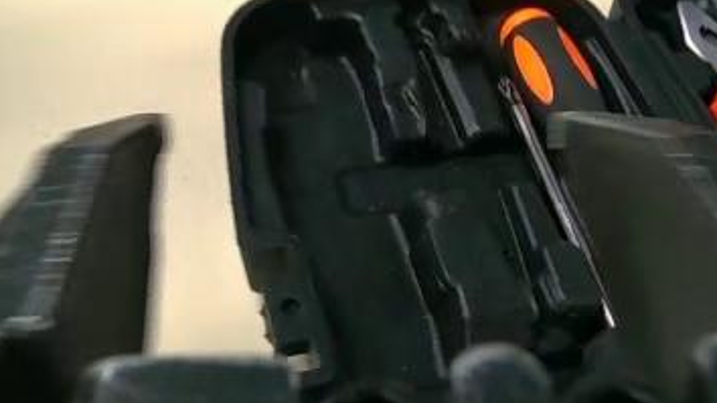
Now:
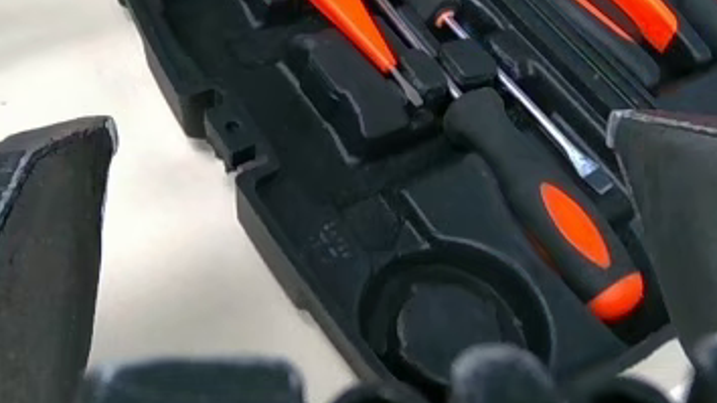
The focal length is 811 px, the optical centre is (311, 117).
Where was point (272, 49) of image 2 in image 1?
[390, 195]
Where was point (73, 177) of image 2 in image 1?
on the gripper
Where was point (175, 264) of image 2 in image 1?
out of view
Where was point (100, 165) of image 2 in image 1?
on the gripper
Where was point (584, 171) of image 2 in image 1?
out of view
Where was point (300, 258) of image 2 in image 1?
out of view
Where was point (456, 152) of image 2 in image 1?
out of view
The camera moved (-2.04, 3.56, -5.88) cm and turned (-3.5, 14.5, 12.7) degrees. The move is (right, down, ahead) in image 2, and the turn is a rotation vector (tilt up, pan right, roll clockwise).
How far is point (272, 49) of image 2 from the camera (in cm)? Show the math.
In image 1: (390, 195)
Lens distortion: small
Without the rotation = (390, 195) rotated by (3.5, -14.5, -12.7) degrees = (195, 149)
Shift in y = 149 - 49 = 100 px
Pixels from centre = 149 - 117 = 32 px
Depth = (focal length * move down - pixels from centre * move ahead) / shift = (811 * 3.56 - 32 * (-5.88)) / 100 = (2887.16 - (-188.16)) / 100 = 3075.32 / 100 = 30.8 cm
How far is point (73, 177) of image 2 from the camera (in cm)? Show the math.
In image 1: it moves with the camera, so can't triangulate
Estimated depth: about 8.6 cm
